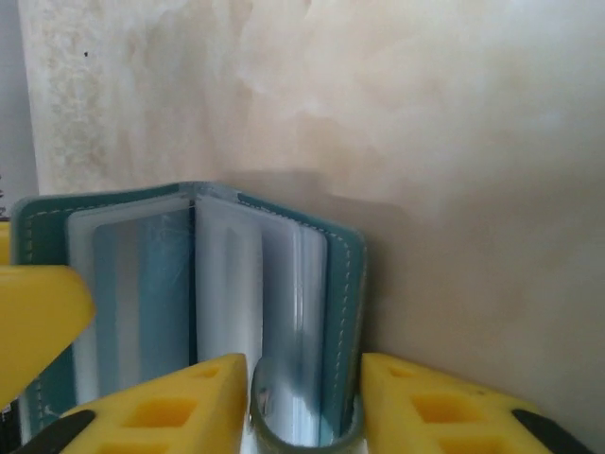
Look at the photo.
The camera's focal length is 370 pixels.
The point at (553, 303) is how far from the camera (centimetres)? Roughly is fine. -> Approximately 6 cm.
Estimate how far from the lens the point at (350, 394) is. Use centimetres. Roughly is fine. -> Looks like 9 cm.
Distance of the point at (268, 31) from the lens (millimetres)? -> 111 mm or so.
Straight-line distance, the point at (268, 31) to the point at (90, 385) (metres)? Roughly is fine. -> It's about 0.12 m.
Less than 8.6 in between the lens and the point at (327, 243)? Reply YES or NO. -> YES
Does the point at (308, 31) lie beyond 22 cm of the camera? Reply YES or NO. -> NO
